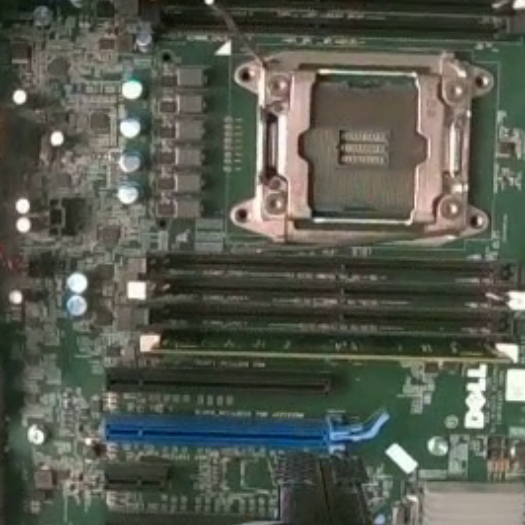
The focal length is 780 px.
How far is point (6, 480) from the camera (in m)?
0.324
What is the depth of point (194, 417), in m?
0.322
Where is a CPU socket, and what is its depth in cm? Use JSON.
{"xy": [362, 141], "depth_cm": 31.3}
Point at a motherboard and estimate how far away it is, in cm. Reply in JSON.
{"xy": [340, 200], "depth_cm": 31.5}
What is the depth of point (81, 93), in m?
0.315
